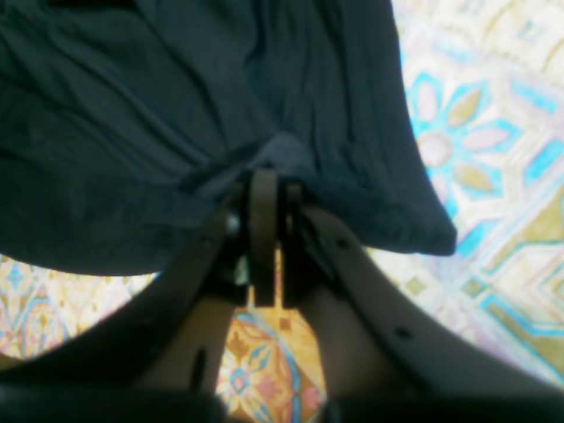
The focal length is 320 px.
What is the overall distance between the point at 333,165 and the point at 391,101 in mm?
40

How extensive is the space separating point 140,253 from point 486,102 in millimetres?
217

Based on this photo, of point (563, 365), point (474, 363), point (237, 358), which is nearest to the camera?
point (474, 363)

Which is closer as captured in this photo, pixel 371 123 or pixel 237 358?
pixel 371 123

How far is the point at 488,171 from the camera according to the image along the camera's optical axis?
14.5 cm

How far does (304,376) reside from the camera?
0.183m

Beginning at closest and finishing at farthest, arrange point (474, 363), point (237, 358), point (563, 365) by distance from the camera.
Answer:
1. point (474, 363)
2. point (563, 365)
3. point (237, 358)

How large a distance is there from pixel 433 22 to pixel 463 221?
95mm

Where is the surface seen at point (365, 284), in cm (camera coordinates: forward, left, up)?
(6.9, -1.8, -1.5)

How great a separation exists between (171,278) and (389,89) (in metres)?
0.133

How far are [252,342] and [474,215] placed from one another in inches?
5.58

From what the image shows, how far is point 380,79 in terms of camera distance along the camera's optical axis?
6.06 inches

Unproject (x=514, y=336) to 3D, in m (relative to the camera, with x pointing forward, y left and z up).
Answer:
(0.139, -0.098, -0.053)

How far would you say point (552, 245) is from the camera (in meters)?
0.134

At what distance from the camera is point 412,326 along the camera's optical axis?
0.059m

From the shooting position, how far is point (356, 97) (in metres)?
0.155

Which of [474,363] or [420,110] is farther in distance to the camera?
[420,110]

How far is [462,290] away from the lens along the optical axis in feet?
0.487

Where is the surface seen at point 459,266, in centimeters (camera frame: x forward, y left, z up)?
(14.9, -8.0, -2.5)

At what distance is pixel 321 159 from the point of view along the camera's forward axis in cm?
15.8

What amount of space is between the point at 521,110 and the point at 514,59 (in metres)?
0.023

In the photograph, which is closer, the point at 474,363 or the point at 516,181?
the point at 474,363

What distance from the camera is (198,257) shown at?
7.8 cm
